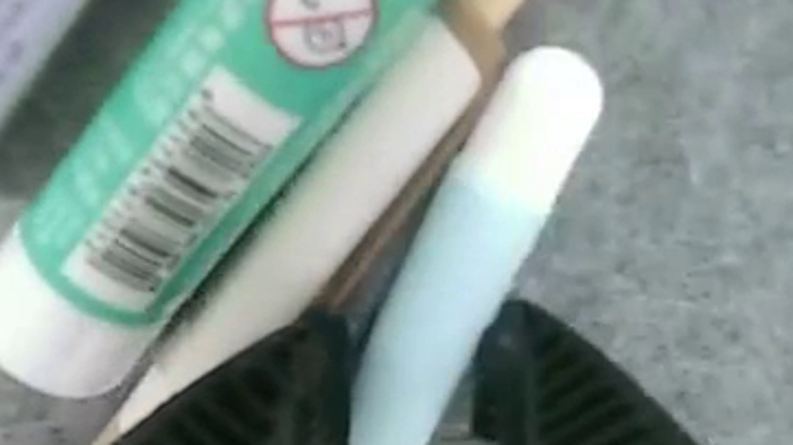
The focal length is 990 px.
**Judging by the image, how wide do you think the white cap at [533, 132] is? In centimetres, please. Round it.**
I'd estimate 1 cm.

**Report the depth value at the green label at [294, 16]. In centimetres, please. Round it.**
Roughly 9 cm.

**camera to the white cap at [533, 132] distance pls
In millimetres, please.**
The camera is 105 mm from the white cap at [533, 132].

